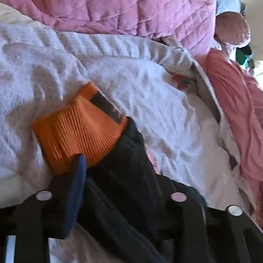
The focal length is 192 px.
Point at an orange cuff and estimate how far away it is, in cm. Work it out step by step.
Position in the image: (79, 128)
Endpoints: (62, 107), (100, 160)
Span in pixels = √((100 − 62)² + (160 − 107)²) = 65 px
Actual span ≈ 4.5 cm
Distance = focal length × actual span ÷ span in pixels = 192 × 4.5 ÷ 65 = 13.3 cm
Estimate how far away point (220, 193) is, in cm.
33.5
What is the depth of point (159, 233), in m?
0.064
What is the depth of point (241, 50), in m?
1.413
